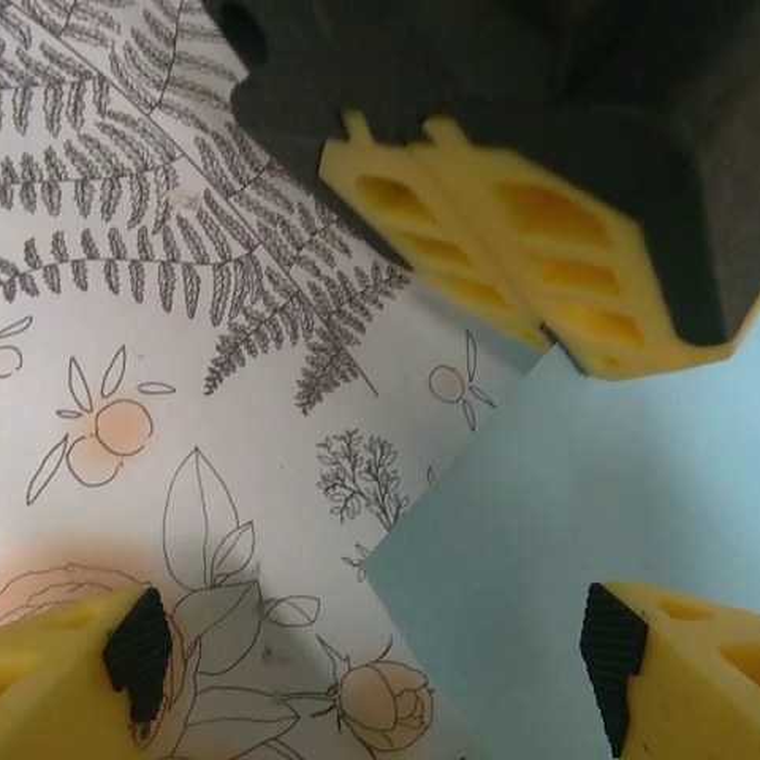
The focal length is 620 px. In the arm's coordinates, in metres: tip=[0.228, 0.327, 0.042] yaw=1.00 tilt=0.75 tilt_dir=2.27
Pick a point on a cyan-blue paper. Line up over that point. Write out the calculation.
Cyan-blue paper: at (699, 482)
Going straight down, the gripper lands at: (337, 601)
Offset right in the image ≈ 0.081 m
Offset up in the image ≈ 0.022 m
Image right, in the arm's axes = (cos(yaw), sin(yaw)) = (cos(1.00), sin(1.00)) = (0.540, 0.841)
Image up, in the arm's axes = (-sin(yaw), cos(yaw)) = (-0.841, 0.540)
Move = offset right × image right + offset up × image up = 0.081 × (0.540, 0.841) + 0.022 × (-0.841, 0.540) = (0.025, 0.080) m
Target = tip + move = (0.228, 0.327) + (0.025, 0.080) = (0.253, 0.407) m
Length of the move = √(0.025² + 0.080²) = 0.084 m
Already lined up (within 0.02 m)? 0.084 ≥ 0.02, so no
